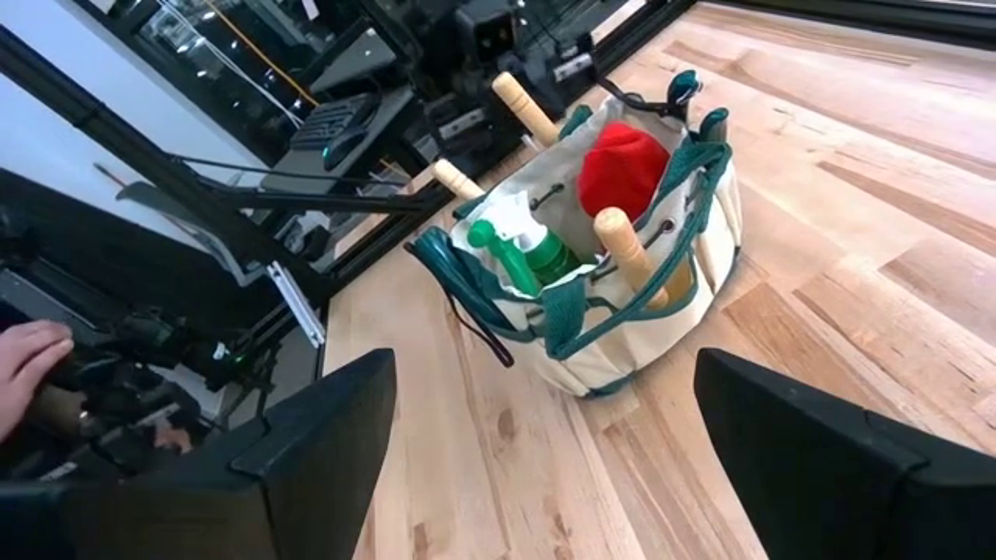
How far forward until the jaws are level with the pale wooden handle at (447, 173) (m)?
0.332
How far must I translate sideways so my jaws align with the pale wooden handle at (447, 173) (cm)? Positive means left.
+6.3
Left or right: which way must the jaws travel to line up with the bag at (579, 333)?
right
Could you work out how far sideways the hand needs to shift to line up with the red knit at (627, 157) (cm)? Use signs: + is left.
-6.1
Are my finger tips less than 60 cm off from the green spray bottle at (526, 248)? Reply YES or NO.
YES
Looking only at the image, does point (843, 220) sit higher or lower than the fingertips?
higher
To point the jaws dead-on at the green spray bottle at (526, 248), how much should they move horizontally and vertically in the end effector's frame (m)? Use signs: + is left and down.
[-0.002, +0.049]
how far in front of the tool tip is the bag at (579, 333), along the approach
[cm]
17.2
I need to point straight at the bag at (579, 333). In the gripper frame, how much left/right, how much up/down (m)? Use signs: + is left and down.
[-0.031, +0.078]
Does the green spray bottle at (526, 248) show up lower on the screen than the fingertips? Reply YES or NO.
NO
